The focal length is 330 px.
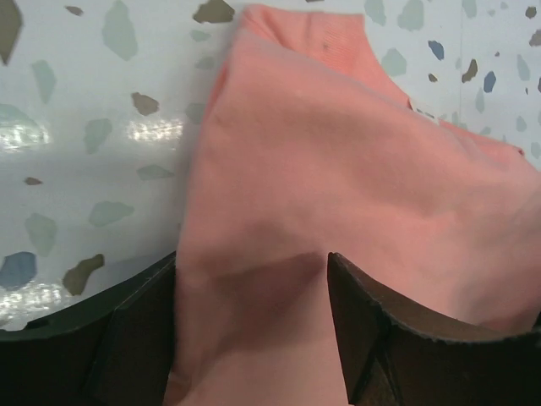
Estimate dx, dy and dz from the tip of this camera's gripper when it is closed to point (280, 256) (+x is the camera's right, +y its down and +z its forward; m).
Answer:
(0.010, -0.001, 0.002)

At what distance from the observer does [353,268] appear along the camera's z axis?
12.3cm

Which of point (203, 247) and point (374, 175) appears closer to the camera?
point (203, 247)

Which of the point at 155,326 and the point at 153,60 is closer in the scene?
the point at 155,326

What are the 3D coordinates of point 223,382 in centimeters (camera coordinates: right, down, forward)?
(-2.4, 8.0, 14.8)

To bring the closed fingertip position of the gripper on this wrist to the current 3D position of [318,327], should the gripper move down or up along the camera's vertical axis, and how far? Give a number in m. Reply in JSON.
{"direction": "down", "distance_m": 0.036}

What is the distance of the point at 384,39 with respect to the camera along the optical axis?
0.188m

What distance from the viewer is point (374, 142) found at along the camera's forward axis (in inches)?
6.35

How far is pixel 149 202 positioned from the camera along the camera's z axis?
143mm

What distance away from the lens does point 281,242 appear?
150 millimetres

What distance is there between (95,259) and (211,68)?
0.318 feet

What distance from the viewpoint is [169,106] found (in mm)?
142

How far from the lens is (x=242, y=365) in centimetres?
15.0

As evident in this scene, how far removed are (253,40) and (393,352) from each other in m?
0.130

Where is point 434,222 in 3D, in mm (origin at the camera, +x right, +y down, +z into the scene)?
(93, 10, 193)

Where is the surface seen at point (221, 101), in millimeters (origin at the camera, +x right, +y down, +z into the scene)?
(-23, -43, 136)

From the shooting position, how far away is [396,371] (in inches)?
2.76

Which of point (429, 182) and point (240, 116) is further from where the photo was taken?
point (429, 182)

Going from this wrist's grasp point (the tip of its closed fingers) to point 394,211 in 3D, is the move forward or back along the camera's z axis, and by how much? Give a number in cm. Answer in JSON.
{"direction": "forward", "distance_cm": 3.0}

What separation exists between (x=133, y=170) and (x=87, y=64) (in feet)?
0.144

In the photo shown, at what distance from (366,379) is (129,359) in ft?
0.212

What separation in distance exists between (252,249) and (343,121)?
7.2 cm

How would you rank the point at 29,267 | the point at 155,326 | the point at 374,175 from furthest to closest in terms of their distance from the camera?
the point at 374,175 → the point at 29,267 → the point at 155,326

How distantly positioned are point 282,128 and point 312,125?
1.4 centimetres

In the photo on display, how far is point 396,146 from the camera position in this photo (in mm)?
165

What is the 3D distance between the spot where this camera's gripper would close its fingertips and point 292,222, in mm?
23

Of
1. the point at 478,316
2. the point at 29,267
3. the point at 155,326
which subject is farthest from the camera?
the point at 478,316
